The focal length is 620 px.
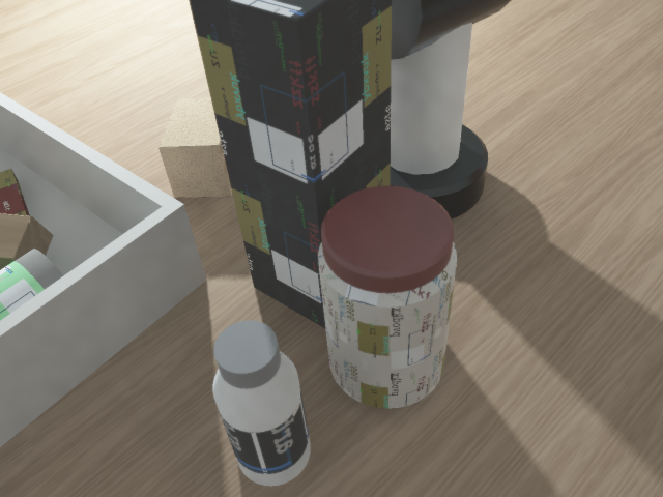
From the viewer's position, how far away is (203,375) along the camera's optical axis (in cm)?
40.1

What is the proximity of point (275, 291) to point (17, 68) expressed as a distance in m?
0.490

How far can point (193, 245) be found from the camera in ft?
1.415

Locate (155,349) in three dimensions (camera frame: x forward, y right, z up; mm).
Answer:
(418, -119, -68)

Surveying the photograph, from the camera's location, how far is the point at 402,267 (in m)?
0.294

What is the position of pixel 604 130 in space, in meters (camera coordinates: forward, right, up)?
(0.554, 0.236, 0.102)

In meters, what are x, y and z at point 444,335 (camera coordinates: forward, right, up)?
(0.351, 0.063, -0.049)

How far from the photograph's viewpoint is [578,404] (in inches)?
14.70

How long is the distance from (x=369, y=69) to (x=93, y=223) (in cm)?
29.1

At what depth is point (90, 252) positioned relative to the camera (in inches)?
19.03

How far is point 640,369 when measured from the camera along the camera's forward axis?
388 mm

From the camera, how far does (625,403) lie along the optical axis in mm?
372

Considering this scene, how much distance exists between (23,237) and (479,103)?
41.4 cm

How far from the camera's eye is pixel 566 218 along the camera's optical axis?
48.1cm

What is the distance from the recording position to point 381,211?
32.2cm

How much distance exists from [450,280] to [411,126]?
6.55 inches
